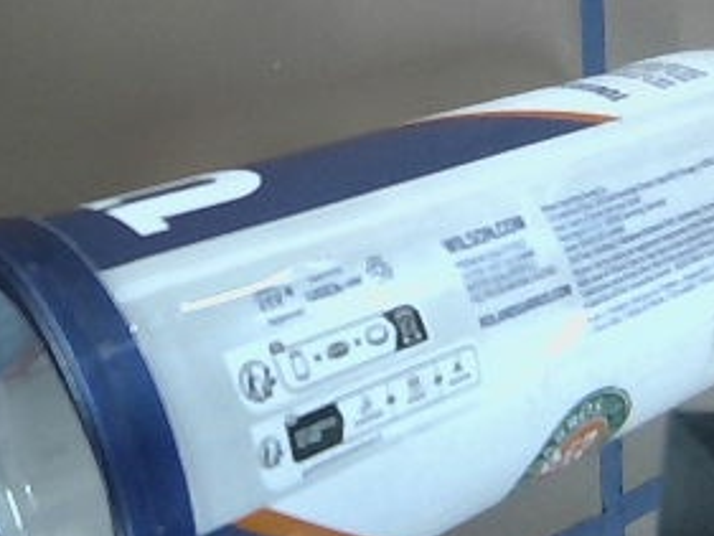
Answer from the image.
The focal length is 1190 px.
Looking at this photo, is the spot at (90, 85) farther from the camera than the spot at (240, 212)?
yes
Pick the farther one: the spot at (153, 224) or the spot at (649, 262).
the spot at (649, 262)
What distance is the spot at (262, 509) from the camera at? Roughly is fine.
7 inches
